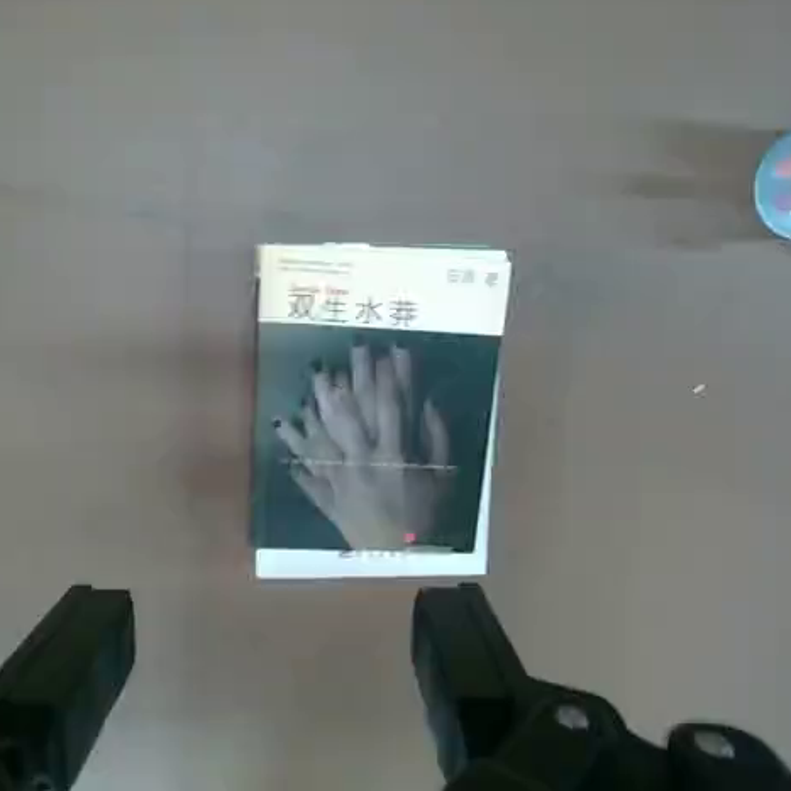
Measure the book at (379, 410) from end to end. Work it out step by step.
Real size ≈ 23.5 cm
Edge pixels: (375, 574), (384, 246)
Size in the image = sqrt((384 - 375)^2 + (574 - 246)^2) = 328 px
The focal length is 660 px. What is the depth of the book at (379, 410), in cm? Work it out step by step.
Distance = focal length * real size / size in the image = 660 * 23.5 / 328 = 47.3 cm
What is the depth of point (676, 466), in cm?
54.1
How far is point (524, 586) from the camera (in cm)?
55.0
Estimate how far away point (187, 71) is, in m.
0.447
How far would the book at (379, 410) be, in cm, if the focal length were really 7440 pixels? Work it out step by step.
Distance = focal length * real size / size in the image = 7440 * 23.5 / 328 = 533.0 cm
